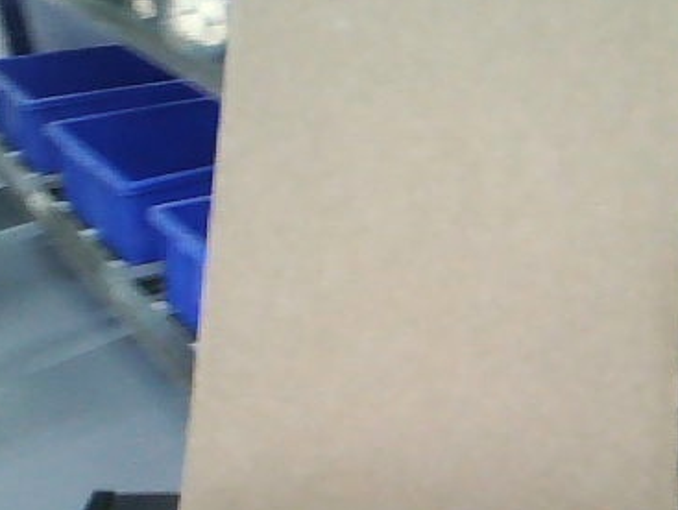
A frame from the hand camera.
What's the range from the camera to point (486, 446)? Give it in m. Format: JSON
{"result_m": 0.087}
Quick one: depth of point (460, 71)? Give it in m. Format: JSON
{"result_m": 0.092}
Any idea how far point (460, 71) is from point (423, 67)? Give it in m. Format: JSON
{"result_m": 0.004}
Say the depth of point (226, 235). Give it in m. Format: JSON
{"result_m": 0.093}
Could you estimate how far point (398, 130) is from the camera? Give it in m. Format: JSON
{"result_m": 0.092}
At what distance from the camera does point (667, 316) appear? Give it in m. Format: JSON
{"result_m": 0.089}
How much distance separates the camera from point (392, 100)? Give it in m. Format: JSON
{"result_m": 0.093}
